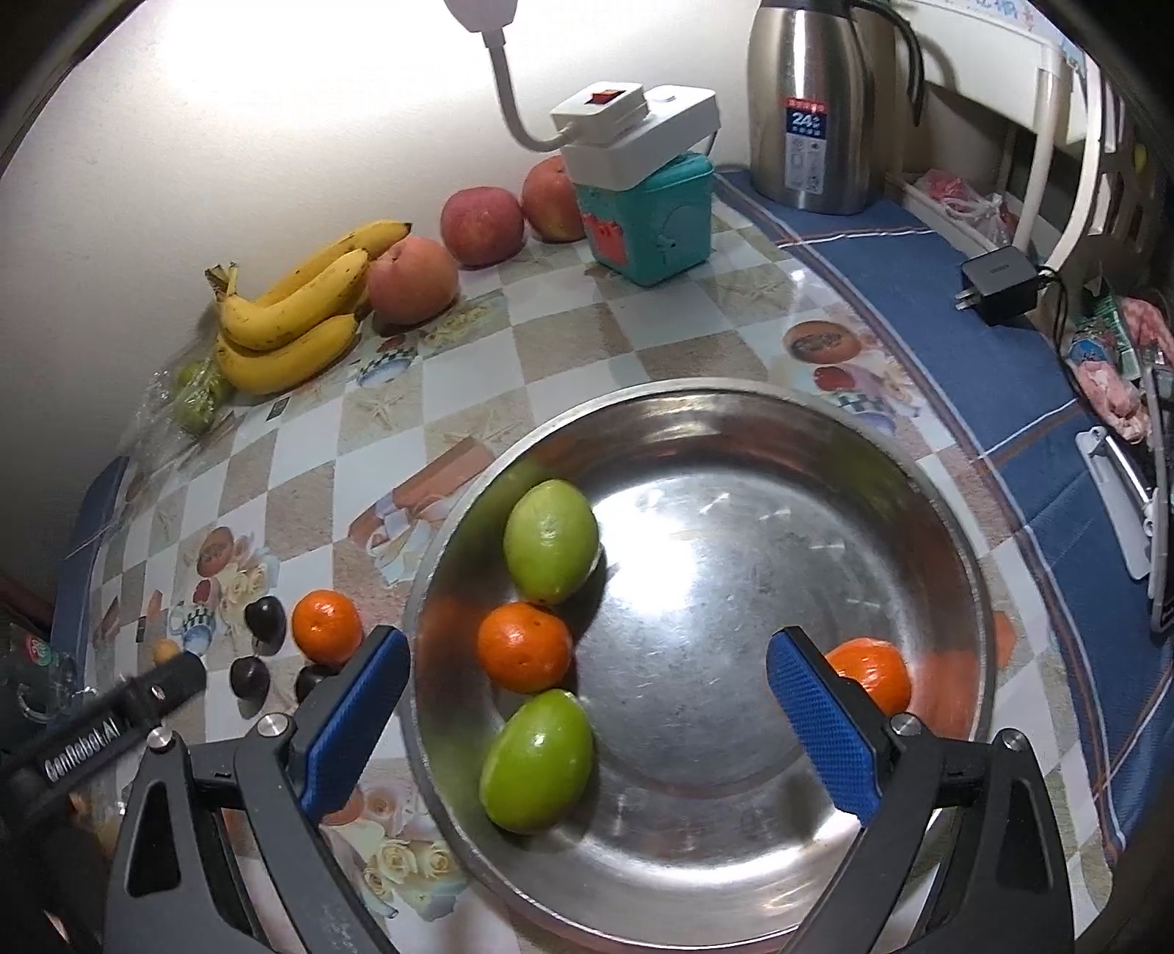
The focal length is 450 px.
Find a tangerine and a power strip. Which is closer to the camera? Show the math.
Tangerine: pixel (525, 648), depth ~ 15.5 cm
Power strip: pixel (638, 142), depth ~ 18.9 cm
Compare the depths: 15.5 < 18.9
Closer to the camera: tangerine
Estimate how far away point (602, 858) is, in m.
0.135
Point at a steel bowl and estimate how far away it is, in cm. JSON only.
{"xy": [734, 393], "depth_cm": 19.0}
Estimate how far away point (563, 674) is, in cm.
16.2
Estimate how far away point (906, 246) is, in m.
0.279
